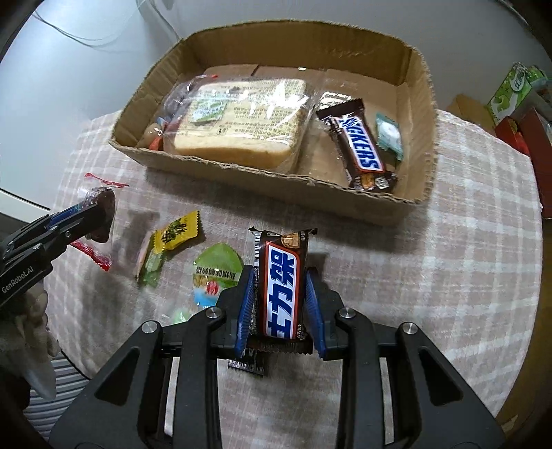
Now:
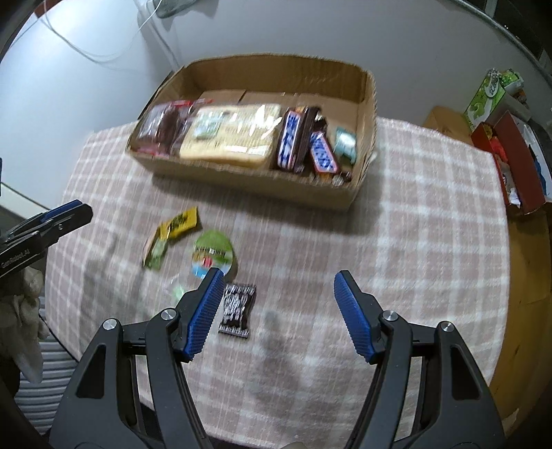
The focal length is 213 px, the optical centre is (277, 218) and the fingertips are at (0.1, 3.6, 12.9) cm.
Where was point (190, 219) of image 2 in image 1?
[190, 227]
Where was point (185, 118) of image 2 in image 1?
[182, 98]
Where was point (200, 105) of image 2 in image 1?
[201, 82]
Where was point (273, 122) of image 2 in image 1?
[298, 102]
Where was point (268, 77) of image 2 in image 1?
[287, 48]
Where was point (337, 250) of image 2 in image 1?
[377, 272]
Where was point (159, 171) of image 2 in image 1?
[154, 165]
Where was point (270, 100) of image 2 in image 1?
[291, 75]
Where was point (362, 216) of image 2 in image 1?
[406, 228]
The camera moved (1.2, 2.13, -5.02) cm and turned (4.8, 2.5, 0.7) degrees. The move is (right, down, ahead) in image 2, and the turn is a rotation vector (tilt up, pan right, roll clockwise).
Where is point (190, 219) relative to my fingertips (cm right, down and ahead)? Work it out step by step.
Same point in image 1: (190, 227)
Lens distortion: small
With the camera's turn undone = (190, 227) rotated by (-4.8, -2.5, -0.7) degrees = (178, 246)
Parallax in y = 246 − 219 = 27 px
Pixels from centre = 246 − 218 = 28 px
Depth = (focal length × move down − pixels from centre × move ahead) ÷ parallax = (213 × 2.13 − 28 × (-5.02)) ÷ 27 = (453.69 − (-140.56)) ÷ 27 = 594.25 ÷ 27 = 22.0 cm
Right of the camera ≈ -9.5 cm
Down from the camera ≈ 0.1 cm
Offset = (right, down, depth) − fingertips = (-9.5, 0.1, 22.0) − (0.1, 3.6, 12.9) = (-9.6, -3.5, 9.1) cm
Between the fingers? no
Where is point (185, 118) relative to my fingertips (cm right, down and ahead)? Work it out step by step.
Same point in image 1: (182, 98)
Lens distortion: too large to triangulate
Depth by eye ≈ 21.3 cm
Right of the camera ≈ -10.7 cm
Down from the camera ≈ -11.6 cm
Offset = (right, down, depth) − fingertips = (-10.7, -11.6, 21.3) − (0.1, 3.6, 12.9) = (-10.8, -15.2, 8.4) cm
Between the fingers? no
